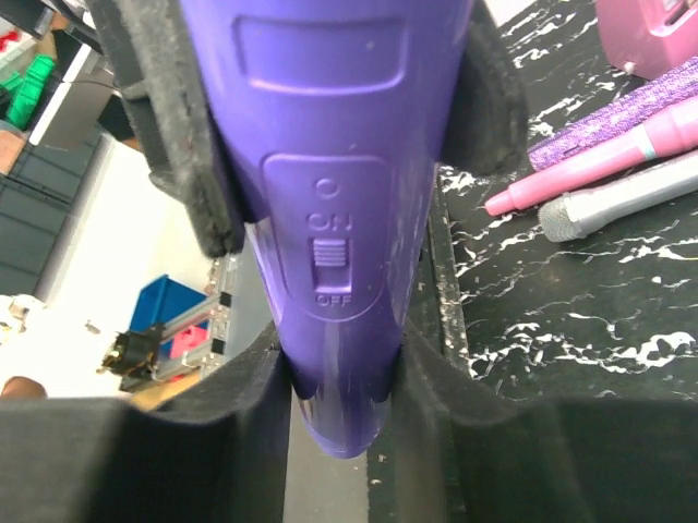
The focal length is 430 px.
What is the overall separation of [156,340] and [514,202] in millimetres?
915

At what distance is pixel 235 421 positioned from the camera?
6.5 centimetres

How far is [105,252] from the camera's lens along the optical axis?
232.1 cm

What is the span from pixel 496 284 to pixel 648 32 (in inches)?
11.27

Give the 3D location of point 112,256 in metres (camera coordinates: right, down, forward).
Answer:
(-1.308, -0.051, 2.348)

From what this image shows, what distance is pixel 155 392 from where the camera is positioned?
1025 millimetres

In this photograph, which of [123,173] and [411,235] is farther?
[123,173]

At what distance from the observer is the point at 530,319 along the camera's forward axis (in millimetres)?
449

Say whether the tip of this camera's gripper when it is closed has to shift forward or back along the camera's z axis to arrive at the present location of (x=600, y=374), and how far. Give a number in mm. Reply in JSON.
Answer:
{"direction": "forward", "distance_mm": 234}

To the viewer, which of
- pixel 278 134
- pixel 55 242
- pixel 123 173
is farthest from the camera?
pixel 123 173

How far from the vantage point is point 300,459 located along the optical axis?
1.984 ft

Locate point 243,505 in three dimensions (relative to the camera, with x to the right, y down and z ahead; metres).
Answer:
(-0.018, 0.041, 0.073)

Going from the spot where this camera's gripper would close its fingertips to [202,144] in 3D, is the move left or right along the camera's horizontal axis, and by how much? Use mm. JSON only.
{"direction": "left", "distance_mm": 17}

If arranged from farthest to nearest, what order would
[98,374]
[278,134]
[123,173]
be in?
[123,173] > [98,374] > [278,134]

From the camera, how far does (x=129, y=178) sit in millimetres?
2551

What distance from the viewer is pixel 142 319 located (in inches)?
87.30

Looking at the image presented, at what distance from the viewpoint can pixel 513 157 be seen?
5.8cm

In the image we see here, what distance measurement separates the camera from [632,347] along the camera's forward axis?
37.4cm

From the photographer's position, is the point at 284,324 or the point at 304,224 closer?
the point at 304,224

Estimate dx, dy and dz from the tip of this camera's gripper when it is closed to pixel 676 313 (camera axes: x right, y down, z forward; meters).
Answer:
(0.281, 0.021, 0.211)

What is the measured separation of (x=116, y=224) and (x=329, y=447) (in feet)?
8.630

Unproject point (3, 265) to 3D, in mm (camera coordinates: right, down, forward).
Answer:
(-1735, -3, 2120)

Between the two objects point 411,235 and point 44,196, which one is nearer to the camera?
point 411,235

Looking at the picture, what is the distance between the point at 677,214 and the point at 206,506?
0.467 metres

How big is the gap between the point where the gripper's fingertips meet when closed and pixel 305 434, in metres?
0.522

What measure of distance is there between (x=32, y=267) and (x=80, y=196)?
0.442 meters
